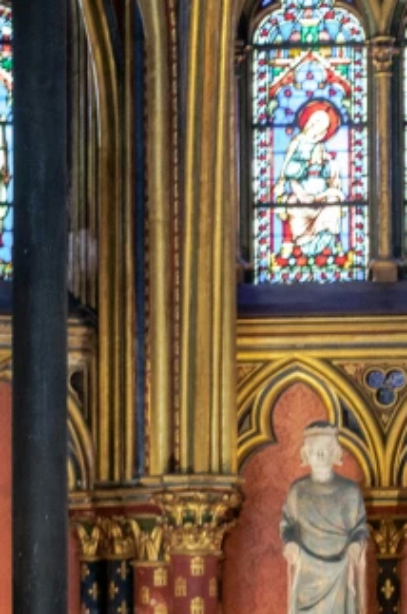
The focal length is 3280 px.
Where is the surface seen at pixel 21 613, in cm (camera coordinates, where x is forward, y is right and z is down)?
(2357, -130, 220)

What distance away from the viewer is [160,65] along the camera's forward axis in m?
26.7

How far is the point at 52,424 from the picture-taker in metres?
23.8

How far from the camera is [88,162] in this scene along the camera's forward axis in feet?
93.7

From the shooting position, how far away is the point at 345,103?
29.1 m

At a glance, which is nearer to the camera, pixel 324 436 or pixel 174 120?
pixel 324 436

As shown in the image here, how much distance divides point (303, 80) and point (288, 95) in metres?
0.20

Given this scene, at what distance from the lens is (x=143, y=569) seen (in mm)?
27515

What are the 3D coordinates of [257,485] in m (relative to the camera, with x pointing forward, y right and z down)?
(28.26, 0.47, 1.54)

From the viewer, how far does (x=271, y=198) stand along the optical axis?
29.0 meters

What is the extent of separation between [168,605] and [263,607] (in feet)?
3.84

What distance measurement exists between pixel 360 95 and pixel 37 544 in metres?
7.04

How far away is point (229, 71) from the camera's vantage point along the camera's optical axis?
26.2 meters

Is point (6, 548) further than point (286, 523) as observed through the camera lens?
Yes

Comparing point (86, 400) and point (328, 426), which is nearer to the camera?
point (328, 426)

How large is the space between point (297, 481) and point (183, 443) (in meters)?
4.78

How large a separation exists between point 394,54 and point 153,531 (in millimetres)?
4876

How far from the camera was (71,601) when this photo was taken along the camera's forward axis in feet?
92.2

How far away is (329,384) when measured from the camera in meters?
28.2

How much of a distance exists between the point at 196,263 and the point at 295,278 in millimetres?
2722

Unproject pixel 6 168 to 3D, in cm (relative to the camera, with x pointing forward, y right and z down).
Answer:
(2875, -172, -121)
